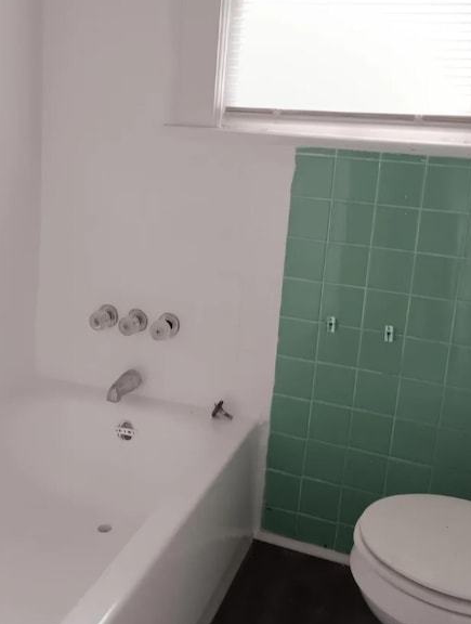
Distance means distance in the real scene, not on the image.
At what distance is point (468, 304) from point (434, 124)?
19.9 inches

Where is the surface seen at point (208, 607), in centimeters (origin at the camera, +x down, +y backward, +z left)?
(80, -197, 7)

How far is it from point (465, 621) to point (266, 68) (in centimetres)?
147

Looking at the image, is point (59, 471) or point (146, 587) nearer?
point (146, 587)

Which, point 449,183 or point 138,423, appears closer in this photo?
point 449,183

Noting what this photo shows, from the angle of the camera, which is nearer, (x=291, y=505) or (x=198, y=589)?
(x=198, y=589)

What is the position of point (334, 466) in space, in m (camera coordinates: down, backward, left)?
(0.47, -2.19, -0.30)

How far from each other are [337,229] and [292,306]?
268mm

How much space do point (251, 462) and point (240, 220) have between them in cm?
75

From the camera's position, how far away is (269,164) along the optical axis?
79.7 inches

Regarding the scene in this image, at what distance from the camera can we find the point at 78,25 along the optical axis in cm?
210

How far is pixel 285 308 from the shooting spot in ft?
6.93

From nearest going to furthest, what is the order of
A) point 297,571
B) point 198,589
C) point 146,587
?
1. point 146,587
2. point 198,589
3. point 297,571

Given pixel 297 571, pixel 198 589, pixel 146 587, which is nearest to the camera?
pixel 146 587

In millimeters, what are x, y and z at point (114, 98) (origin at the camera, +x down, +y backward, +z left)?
(-666, -2132, 378)

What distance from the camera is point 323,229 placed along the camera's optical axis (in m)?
2.03

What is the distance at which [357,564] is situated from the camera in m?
1.63

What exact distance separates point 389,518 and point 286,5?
139 centimetres

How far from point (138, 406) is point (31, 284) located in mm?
546

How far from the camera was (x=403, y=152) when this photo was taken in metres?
1.89

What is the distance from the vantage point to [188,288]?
2.20 m

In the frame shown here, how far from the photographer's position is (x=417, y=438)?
82.1 inches

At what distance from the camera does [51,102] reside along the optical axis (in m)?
2.20
